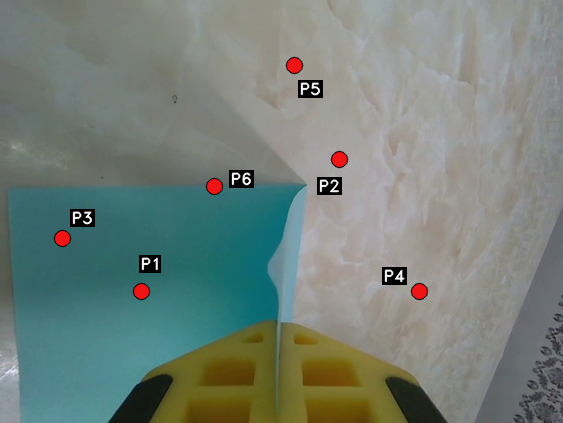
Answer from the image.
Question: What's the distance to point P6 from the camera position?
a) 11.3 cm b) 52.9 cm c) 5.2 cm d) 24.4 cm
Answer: a

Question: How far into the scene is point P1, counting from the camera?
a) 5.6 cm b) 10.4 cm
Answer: b

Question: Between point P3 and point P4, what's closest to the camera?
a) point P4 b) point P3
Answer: b

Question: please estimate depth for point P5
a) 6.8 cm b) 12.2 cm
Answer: b

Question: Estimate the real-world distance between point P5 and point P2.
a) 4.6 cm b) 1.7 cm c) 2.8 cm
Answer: a

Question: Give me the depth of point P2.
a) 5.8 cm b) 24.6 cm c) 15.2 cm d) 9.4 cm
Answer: c

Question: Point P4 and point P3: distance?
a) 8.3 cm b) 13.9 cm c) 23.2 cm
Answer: c

